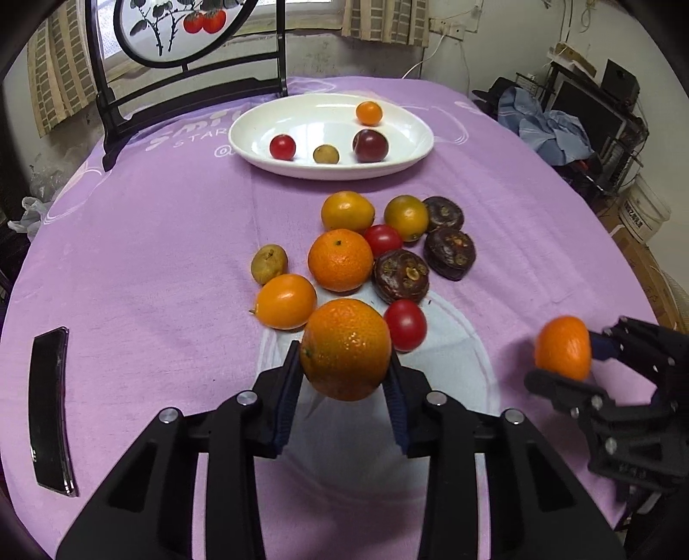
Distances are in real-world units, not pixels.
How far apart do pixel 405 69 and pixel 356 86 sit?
29.56 inches

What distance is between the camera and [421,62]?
2.662 ft

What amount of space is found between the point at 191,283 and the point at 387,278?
14.8 cm

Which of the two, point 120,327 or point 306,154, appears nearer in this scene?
point 120,327

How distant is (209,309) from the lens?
0.569 feet

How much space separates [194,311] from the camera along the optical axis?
17.1 cm

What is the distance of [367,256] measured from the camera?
17.4 cm

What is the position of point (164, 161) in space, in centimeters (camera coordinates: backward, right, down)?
(-28.3, -24.8, -17.2)

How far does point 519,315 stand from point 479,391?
79 millimetres

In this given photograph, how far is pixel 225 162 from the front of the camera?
0.907ft

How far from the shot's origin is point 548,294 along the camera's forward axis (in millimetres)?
195

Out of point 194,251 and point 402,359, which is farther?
point 194,251

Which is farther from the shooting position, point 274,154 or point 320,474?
point 274,154

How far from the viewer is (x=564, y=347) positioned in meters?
0.10

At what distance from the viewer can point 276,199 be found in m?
0.24

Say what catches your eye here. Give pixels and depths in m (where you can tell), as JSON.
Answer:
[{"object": "white oval plate", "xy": [259, 129], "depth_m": 0.309}, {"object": "tomato", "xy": [405, 324], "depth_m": 0.151}, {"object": "dark wooden chair", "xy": [193, 99], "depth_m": 0.337}, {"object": "monitor", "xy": [581, 112]}, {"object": "black phone", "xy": [50, 409]}]

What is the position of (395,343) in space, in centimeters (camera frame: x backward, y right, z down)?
(-15.4, 3.3, 3.6)

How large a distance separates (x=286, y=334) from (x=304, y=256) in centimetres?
6.6
